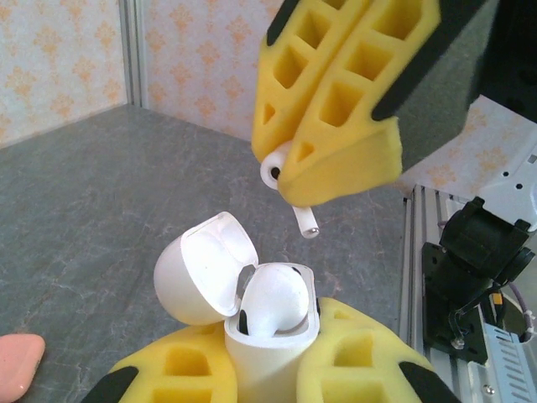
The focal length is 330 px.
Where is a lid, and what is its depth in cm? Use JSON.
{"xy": [198, 269], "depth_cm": 6.9}
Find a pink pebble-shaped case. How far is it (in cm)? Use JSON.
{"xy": [21, 350], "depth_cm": 29.4}
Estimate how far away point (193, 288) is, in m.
0.07
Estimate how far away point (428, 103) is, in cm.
8.3
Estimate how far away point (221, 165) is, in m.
0.66
